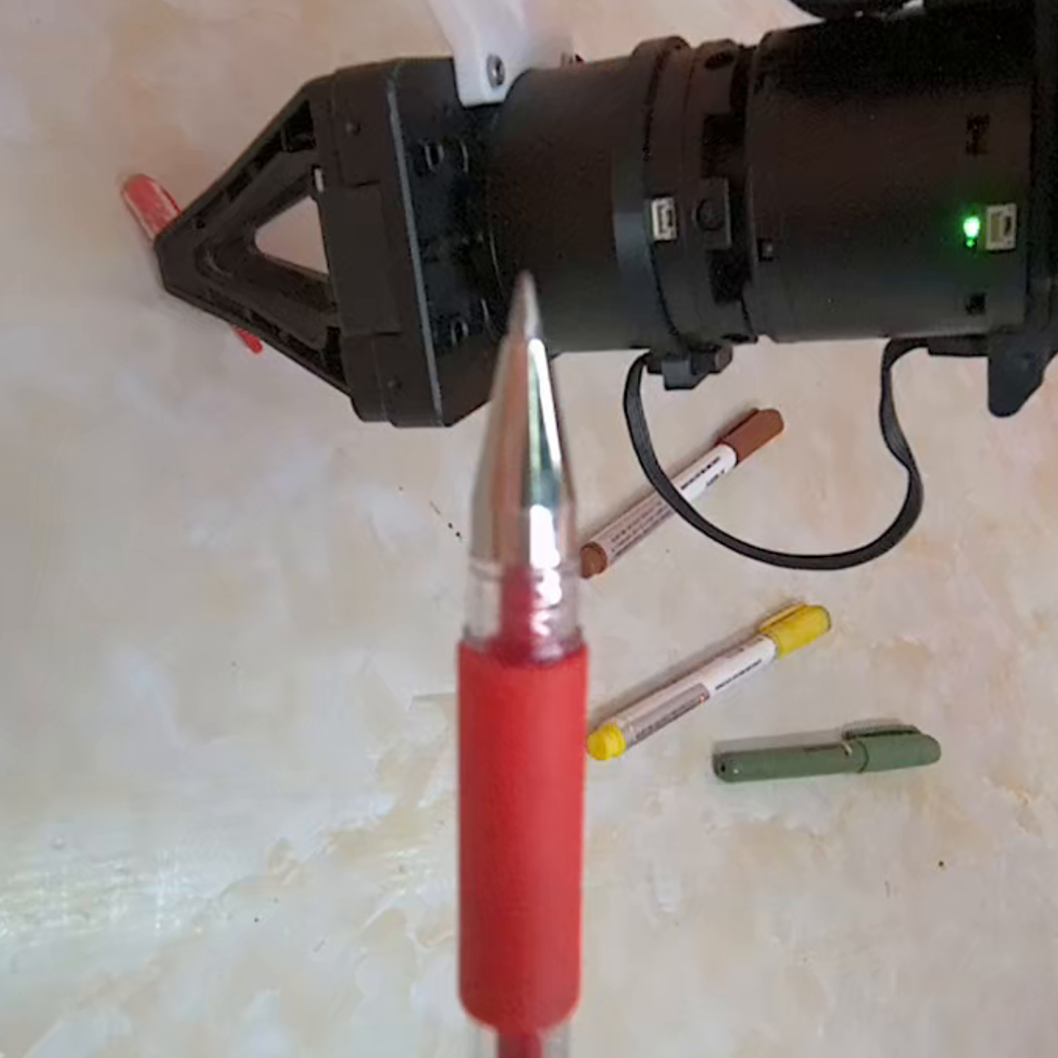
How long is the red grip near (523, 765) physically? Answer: about 0.028 m
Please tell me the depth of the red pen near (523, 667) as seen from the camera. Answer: about 0.079 m
